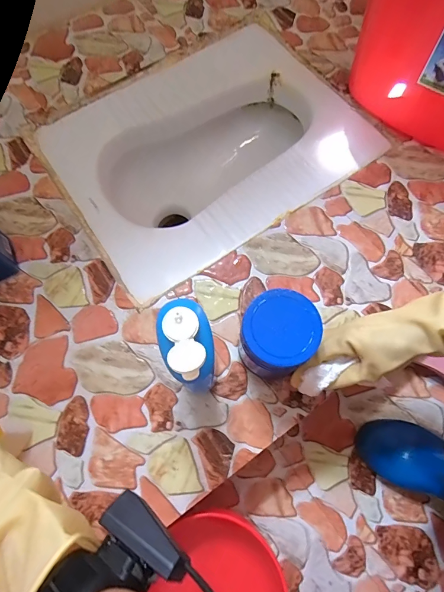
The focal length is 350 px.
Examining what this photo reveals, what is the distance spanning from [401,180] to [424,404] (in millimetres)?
385

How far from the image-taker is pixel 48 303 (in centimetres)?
51.7

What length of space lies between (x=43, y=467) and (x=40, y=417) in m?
0.063

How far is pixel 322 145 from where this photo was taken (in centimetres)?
63.6

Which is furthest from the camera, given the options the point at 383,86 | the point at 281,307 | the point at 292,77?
the point at 383,86

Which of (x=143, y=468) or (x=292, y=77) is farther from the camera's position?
(x=292, y=77)

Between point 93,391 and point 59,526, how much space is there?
0.256m

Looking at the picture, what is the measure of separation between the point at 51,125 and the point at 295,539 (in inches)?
32.25

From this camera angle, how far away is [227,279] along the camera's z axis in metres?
0.527

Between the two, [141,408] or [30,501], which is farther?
[141,408]

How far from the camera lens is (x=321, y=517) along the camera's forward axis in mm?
530

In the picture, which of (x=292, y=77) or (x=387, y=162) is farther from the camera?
(x=292, y=77)

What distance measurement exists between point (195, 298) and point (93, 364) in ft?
0.562

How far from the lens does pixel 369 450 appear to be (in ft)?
1.809

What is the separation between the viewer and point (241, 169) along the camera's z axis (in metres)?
0.794

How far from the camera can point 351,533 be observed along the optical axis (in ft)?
1.718

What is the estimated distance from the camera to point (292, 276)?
529 millimetres

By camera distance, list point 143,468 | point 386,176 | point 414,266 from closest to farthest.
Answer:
1. point 143,468
2. point 414,266
3. point 386,176

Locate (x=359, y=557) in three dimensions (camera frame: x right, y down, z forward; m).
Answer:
(0.203, 0.387, 0.511)

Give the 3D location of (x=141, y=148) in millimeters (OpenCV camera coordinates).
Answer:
(-163, -299, 702)

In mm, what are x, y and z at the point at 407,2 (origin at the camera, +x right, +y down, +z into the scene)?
(319, -505, 594)

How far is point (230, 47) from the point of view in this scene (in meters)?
0.698

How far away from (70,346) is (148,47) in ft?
2.003
